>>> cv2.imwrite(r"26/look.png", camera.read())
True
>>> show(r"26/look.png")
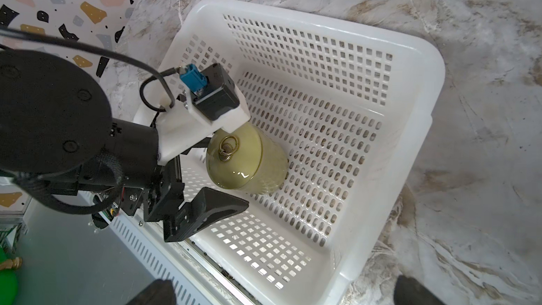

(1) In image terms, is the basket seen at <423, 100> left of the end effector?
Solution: no
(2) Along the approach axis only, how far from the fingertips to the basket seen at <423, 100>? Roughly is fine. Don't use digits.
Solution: one hundred thirty-five millimetres
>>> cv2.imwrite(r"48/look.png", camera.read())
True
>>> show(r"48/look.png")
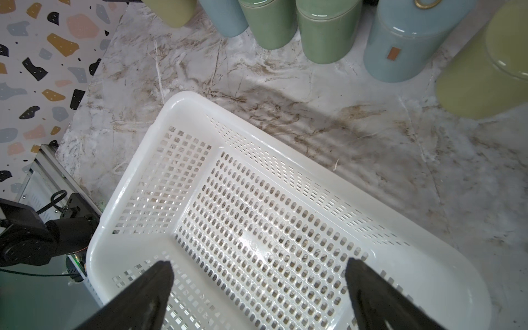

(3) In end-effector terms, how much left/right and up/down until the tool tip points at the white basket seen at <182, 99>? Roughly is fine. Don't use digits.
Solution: left one hundred millimetres, up fifty-one millimetres
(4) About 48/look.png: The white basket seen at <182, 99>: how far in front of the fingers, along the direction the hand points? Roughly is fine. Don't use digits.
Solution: one hundred eighty millimetres
